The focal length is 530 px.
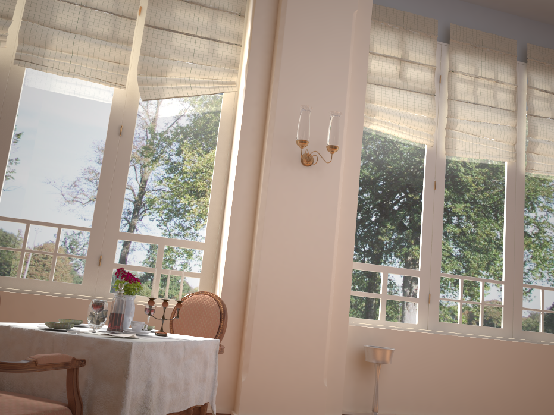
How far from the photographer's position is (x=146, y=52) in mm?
3978

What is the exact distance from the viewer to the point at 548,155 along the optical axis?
496 cm

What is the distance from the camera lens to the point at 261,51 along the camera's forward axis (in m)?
4.06

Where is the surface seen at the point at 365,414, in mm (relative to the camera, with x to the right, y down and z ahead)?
(670, 1577, 3979)

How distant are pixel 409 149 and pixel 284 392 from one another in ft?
7.78

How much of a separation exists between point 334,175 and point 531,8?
2983 mm

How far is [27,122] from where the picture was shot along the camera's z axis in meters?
3.88

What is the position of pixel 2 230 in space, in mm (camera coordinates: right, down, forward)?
(-1933, 166, 3715)

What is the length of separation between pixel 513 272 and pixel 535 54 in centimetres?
214

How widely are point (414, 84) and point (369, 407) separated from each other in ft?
9.10

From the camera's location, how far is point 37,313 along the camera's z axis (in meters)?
3.54

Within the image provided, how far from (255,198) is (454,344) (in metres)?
2.04

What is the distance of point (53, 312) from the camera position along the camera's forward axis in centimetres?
357

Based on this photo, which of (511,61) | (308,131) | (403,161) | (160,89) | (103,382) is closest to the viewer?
(103,382)

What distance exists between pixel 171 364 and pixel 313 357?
1.57 meters

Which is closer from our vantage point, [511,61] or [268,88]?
[268,88]

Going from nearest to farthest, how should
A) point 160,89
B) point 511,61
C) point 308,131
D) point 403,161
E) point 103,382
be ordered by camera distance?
point 103,382 → point 308,131 → point 160,89 → point 403,161 → point 511,61

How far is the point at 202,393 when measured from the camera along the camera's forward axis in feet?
8.28

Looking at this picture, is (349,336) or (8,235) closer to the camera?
(8,235)

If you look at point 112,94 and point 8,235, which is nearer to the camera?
point 8,235

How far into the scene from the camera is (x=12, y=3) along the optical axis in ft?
12.5

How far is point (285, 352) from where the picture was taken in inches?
141

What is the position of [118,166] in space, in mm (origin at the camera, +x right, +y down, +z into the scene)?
(-1192, -307, 3986)
